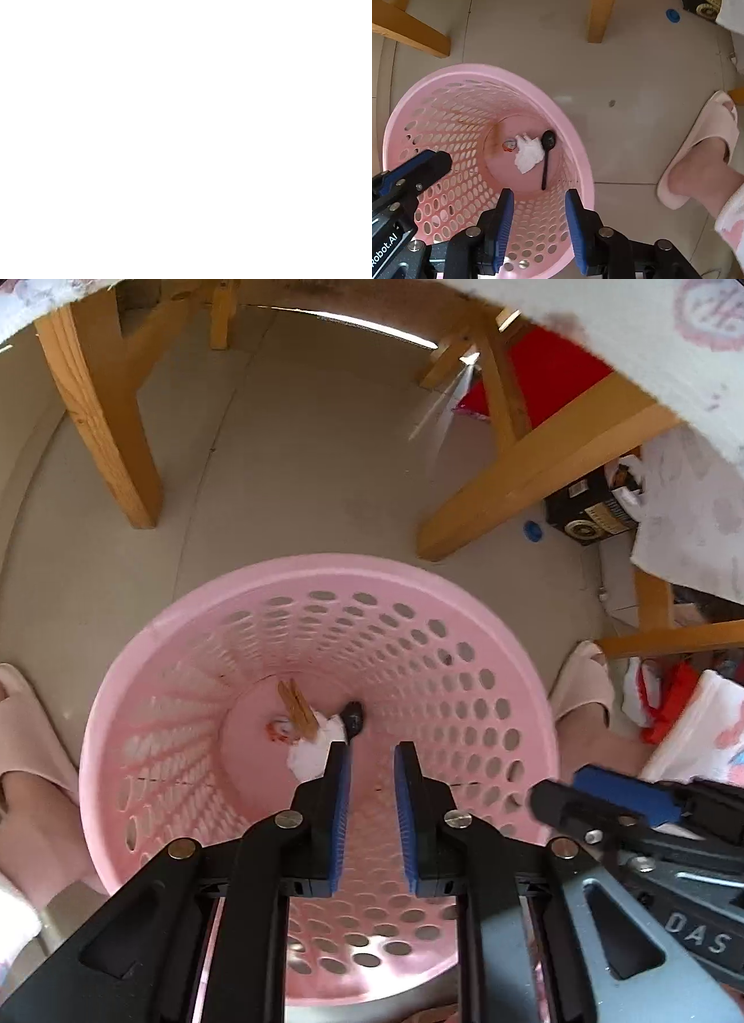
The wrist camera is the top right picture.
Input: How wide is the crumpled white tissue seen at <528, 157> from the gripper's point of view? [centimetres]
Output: 5.2 centimetres
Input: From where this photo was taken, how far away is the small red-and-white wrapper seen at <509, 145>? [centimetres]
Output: 37.1 centimetres
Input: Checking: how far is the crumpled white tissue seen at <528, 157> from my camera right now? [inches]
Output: 14.4 inches
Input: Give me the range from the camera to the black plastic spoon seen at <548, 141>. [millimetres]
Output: 357 millimetres
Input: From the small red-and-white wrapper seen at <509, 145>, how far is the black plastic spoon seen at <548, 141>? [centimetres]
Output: 7.4 centimetres
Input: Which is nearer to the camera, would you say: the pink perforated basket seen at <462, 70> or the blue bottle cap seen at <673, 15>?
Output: the pink perforated basket
